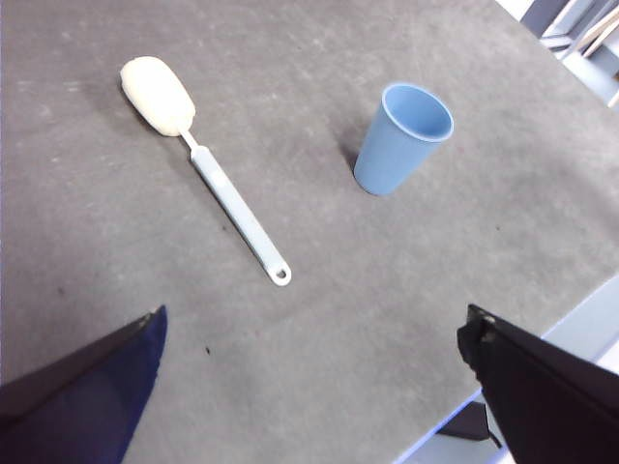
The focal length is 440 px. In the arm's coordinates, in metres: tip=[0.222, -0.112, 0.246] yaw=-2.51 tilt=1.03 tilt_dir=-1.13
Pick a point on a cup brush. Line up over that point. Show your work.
Cup brush: pixel (208, 164)
Spot straight below the gripper: (218, 461)
Offset right in the picture ≈ -0.047 m
Offset up in the picture ≈ 0.260 m
Picture right, in the arm's axes = (cos(yaw), sin(yaw)) = (cos(-2.51), sin(-2.51)) = (-0.807, -0.590)
Picture up, in the arm's axes = (-sin(yaw), cos(yaw)) = (0.590, -0.807)
Move = offset right × picture right + offset up × picture up = -0.047 × (-0.807, -0.590) + 0.260 × (0.590, -0.807) = (0.191, -0.182) m
Goal = tip + move = (0.222, -0.112) + (0.191, -0.182) = (0.413, -0.294) m
Length of the move = √(0.191² + (-0.182)²) = 0.264 m
Lined up to begin with (within 0.02 m)? 0.264 ≥ 0.02, so no
